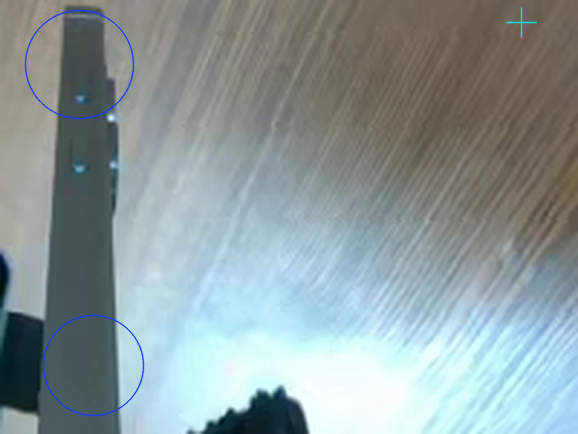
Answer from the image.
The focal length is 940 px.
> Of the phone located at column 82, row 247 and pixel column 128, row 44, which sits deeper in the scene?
pixel column 128, row 44
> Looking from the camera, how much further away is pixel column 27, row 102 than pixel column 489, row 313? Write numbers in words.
nine centimetres
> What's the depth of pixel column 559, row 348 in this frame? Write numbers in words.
thirty-five centimetres
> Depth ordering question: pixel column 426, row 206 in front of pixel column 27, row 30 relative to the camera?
yes
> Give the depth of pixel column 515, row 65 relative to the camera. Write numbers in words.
thirty-three centimetres
